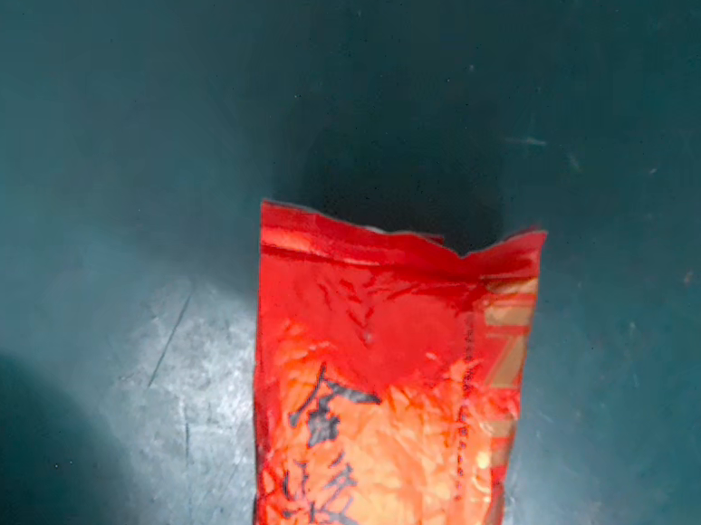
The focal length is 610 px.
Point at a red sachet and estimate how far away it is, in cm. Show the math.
Location: (391, 325)
Edges: (255, 424), (509, 451)
Span in pixels = sqrt((509 - 255)^2 + (451 - 424)^2) = 255 px
Actual span ≈ 4.9 cm
Depth = focal length * actual span / span in pixels = 610 * 4.9 / 255 = 11.7 cm
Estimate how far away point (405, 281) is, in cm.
11.4
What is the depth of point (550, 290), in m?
0.138
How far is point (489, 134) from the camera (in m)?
0.128
